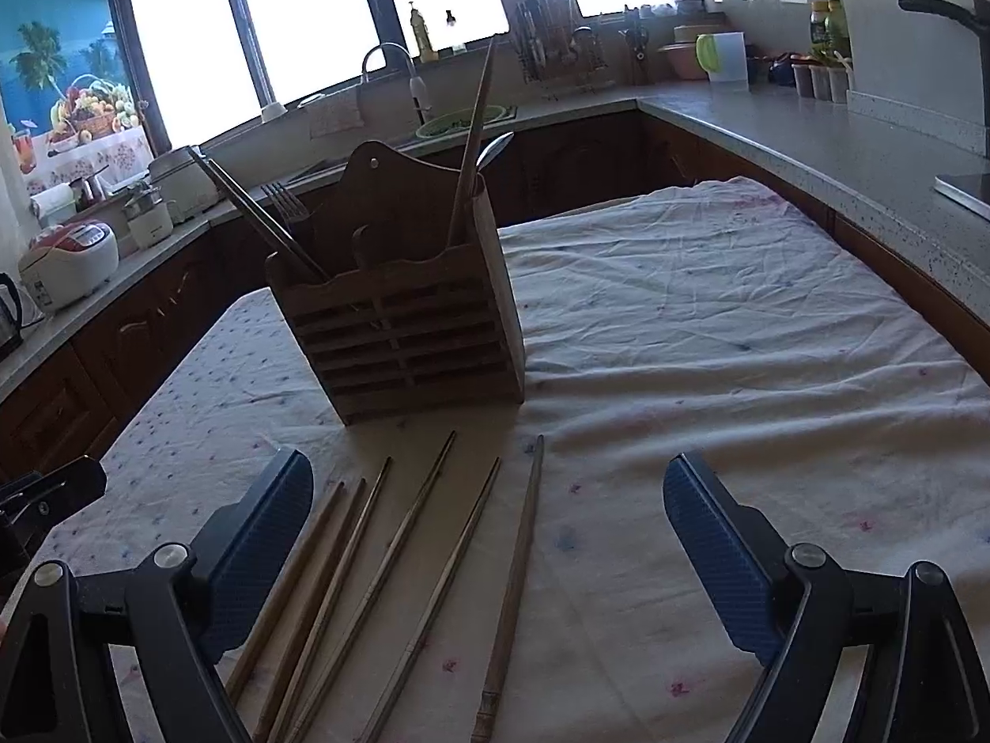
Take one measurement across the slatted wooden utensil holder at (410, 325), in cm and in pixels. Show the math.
Real span: about 19.0 cm
Edge pixels: (357, 148), (420, 410)
Apparent span = sqrt((420 - 357)^2 + (410 - 148)^2) = 269 px
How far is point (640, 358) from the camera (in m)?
0.329
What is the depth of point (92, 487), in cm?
14.2
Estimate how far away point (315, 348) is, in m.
0.321
